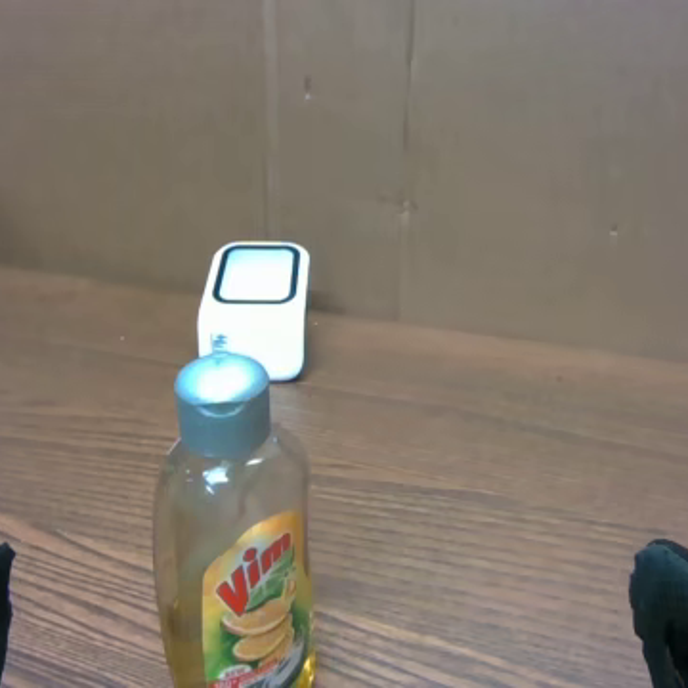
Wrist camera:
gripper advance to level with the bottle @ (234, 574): 0.093 m
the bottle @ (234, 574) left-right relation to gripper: left
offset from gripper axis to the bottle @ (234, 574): 0.037 m left / 0.095 m down
